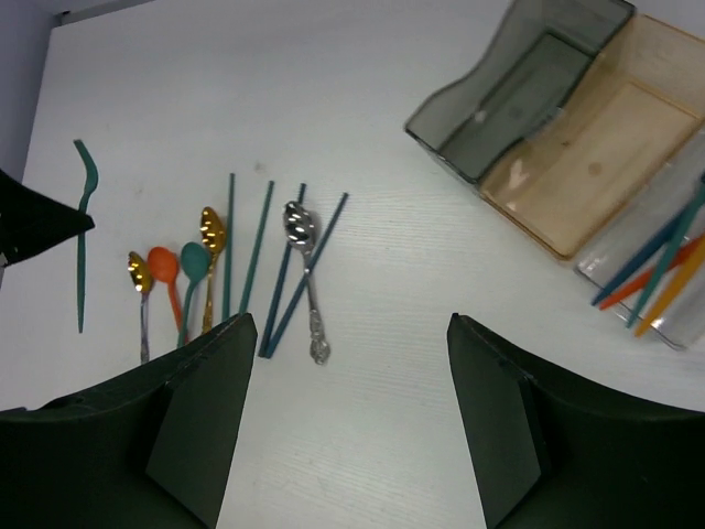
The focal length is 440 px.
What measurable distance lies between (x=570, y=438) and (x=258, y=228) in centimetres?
43.9

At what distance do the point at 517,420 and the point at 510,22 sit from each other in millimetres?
348

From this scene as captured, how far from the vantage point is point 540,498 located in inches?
2.97

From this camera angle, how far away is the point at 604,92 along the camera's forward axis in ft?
1.139

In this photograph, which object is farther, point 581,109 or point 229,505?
point 229,505

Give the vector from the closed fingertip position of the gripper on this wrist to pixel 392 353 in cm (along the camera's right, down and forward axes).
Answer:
(4.0, 6.1, 24.3)

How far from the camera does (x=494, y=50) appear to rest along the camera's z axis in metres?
0.351

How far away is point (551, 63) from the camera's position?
36.9 centimetres

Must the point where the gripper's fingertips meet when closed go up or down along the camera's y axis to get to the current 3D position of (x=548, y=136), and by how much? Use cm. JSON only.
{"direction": "up", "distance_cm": 11.8}

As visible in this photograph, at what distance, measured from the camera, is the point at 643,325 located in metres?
0.251

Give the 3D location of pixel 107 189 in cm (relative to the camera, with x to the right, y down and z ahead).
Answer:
(-33.5, -10.2, 59.8)

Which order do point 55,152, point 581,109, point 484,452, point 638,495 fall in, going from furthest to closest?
point 55,152
point 581,109
point 484,452
point 638,495

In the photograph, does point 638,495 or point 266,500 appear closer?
point 638,495

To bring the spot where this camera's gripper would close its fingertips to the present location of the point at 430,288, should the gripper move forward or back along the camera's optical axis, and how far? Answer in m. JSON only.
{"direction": "forward", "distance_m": 0.237}

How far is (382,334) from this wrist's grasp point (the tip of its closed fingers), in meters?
0.255

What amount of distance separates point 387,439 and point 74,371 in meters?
0.443

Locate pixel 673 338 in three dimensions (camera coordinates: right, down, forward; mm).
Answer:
(232, 54, 306)

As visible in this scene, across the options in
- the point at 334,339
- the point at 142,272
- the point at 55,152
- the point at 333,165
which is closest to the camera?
the point at 334,339

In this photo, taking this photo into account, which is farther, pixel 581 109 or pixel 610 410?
pixel 581 109

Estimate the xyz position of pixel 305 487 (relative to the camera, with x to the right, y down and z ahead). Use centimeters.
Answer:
(-4.1, 21.3, 40.8)

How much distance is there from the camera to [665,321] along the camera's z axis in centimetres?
30.9

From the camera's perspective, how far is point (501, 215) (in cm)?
36.8

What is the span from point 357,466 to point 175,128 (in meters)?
0.458

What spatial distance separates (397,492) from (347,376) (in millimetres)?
107

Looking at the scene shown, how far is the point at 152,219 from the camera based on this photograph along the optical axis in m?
0.551

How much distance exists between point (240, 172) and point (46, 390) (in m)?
0.415

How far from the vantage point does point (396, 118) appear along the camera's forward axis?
42.6cm
